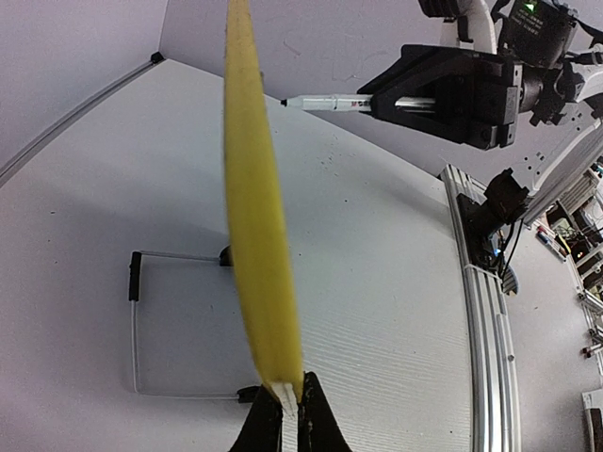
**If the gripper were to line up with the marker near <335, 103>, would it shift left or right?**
right

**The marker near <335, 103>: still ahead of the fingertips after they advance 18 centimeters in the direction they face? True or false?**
false

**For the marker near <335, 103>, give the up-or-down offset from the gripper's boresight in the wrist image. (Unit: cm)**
up by 7.3 centimeters

